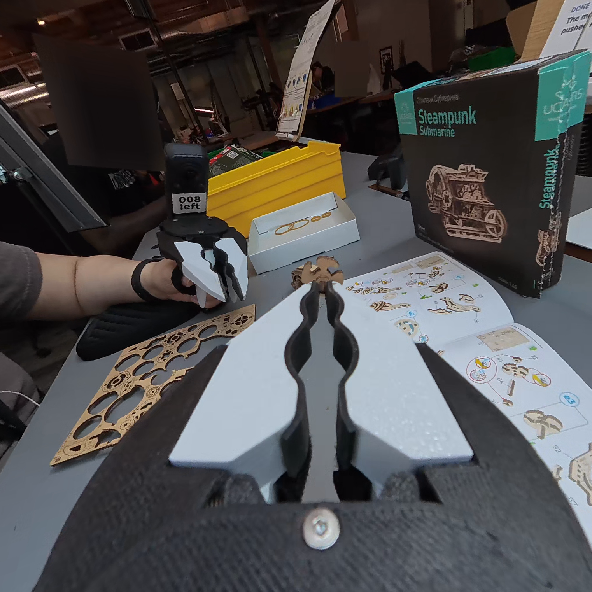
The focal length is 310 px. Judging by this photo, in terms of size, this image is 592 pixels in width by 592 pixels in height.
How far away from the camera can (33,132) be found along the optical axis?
690 mm

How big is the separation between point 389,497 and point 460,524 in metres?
0.012

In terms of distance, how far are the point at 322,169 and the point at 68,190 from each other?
1.835ft

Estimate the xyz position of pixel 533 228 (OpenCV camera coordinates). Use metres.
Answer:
(0.185, -0.051, 0.225)

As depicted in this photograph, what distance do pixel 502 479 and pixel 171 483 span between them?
64 mm

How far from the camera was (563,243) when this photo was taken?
23.8 centimetres

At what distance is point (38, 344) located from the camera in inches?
97.02

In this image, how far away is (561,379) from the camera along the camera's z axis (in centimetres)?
18.4

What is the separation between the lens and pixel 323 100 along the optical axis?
3997 millimetres

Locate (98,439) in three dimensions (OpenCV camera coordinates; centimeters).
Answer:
(-17.2, 13.1, 29.6)

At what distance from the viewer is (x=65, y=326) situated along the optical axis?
8.620 ft

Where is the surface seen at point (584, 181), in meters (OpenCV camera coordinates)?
(0.394, -0.154, 0.390)

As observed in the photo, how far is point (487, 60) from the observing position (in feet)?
5.970

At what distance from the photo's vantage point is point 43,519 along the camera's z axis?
252 mm

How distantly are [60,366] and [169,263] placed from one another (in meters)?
2.167

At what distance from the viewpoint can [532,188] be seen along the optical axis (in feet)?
0.692

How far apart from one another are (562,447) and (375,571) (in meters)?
0.185

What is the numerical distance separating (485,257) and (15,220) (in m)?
1.498
